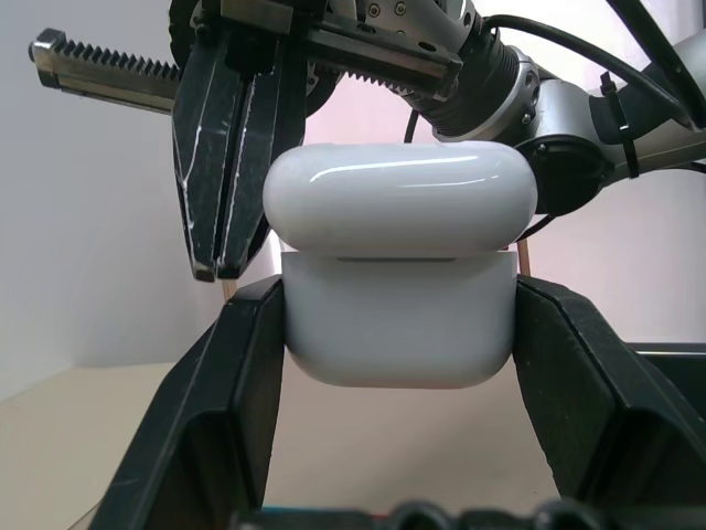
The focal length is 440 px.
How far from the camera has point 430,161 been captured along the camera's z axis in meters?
0.077

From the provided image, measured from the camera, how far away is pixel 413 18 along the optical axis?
0.195 m

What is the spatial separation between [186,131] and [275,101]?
0.023 meters

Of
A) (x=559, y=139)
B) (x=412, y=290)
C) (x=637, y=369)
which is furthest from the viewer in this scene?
(x=559, y=139)

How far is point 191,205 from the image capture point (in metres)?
0.089

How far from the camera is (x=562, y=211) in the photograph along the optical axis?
0.268m

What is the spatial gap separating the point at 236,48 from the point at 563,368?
0.331ft

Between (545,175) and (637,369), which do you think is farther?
(545,175)

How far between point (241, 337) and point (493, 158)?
53 mm

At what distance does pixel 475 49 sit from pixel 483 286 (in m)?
0.178

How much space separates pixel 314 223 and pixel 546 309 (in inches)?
1.73

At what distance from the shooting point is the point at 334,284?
87mm

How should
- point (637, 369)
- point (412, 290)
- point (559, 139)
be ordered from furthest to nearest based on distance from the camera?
point (559, 139)
point (412, 290)
point (637, 369)

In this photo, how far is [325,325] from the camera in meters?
0.089

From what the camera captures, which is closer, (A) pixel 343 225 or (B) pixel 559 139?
(A) pixel 343 225

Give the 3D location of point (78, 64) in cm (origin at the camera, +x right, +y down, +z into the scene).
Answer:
(-7.4, -5.4, 11.5)

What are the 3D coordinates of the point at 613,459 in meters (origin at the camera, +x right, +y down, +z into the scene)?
(0.037, 0.028, 0.061)

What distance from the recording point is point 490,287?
0.280 ft

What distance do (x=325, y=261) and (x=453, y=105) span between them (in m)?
0.182

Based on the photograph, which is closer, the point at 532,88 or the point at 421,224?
the point at 421,224

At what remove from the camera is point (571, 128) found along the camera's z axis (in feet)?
0.782

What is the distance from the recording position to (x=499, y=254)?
0.085 meters

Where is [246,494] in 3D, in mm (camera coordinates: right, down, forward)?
(-17, 36, 67)
